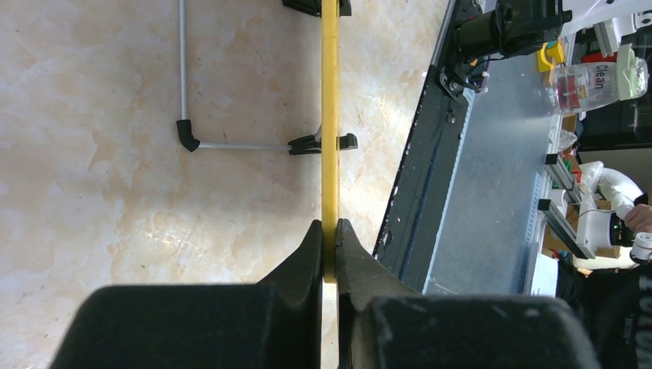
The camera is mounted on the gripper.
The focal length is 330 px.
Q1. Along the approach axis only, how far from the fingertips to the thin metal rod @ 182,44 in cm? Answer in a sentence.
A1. In the gripper's forward direction, the gap from the tips to the thin metal rod @ 182,44 measures 17.3cm.

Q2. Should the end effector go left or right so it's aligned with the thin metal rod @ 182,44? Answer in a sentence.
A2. Measured against the claw, the thin metal rod @ 182,44 lies left.

